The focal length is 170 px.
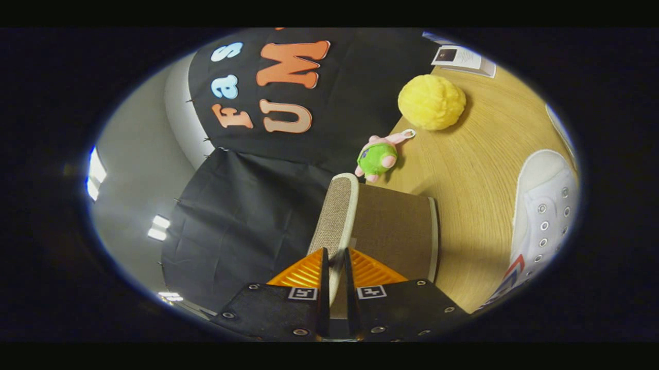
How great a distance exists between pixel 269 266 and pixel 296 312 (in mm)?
782

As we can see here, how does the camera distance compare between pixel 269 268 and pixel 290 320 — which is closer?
pixel 290 320

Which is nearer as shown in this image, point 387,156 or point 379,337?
point 379,337

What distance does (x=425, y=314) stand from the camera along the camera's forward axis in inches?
1.89

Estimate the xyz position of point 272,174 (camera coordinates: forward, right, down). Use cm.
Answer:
(90.1, -24.1, -20.0)

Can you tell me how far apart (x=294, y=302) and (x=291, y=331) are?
0.74 inches

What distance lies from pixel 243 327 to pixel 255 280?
800 mm

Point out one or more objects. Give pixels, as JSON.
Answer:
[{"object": "storage box lid", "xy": [335, 215]}, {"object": "wooden table", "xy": [464, 170]}, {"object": "yellow fluffy ball", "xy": [432, 102]}, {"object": "white lace-up shoe", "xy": [545, 210]}]

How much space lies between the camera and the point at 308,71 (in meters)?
0.383

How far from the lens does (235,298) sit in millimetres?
67

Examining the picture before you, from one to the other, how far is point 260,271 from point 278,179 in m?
0.514

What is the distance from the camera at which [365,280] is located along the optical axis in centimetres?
9.1

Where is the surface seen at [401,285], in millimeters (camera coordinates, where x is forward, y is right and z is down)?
(73, 47, 42)

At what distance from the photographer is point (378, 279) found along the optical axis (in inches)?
3.54

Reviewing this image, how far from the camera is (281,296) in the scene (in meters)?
0.073

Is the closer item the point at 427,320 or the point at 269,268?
the point at 427,320

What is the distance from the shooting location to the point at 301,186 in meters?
0.926

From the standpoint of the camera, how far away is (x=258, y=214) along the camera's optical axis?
0.831m
